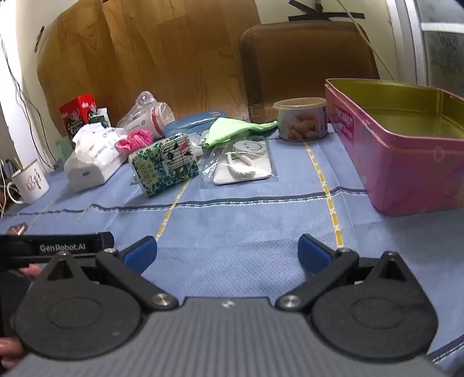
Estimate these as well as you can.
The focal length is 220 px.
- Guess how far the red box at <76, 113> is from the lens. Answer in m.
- Somewhere near 0.461 m.
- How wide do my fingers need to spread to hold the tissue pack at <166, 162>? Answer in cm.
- I'd say 7.4 cm.
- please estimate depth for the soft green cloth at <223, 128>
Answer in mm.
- The depth is 315 mm.
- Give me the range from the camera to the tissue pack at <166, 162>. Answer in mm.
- Close to 247 mm.
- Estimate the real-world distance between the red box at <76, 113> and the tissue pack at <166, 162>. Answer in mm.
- It's about 431 mm.
